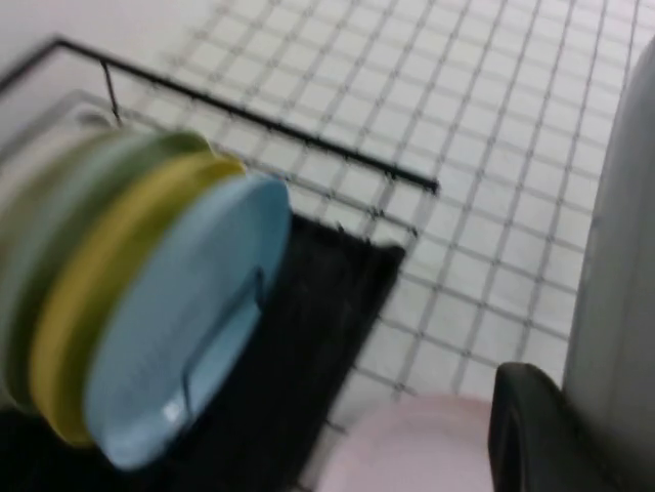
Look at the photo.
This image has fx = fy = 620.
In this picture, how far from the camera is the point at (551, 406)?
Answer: Depth: 0.095 metres.
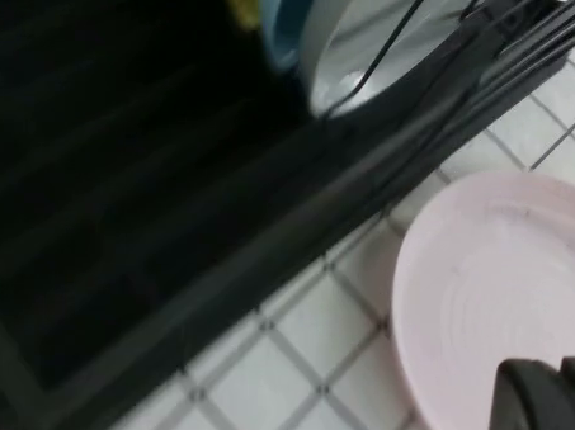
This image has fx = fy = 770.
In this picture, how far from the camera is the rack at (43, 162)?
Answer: Depth: 0.377 metres.
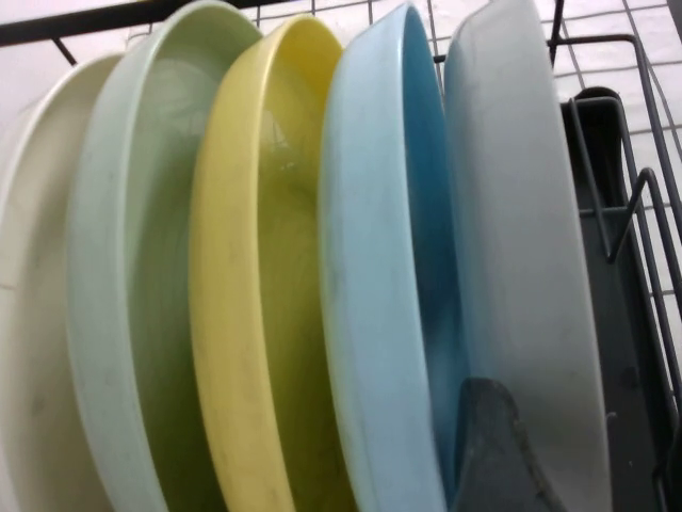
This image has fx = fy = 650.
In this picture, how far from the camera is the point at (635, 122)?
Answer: Depth: 0.389 metres.
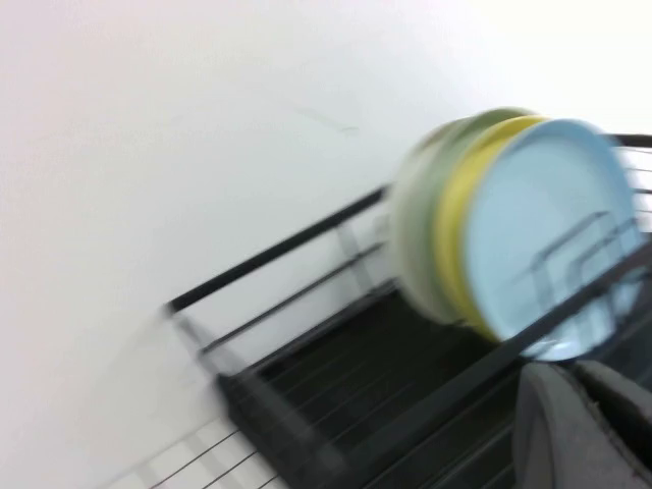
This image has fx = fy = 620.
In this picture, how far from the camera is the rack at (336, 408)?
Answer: Depth: 0.522 metres.
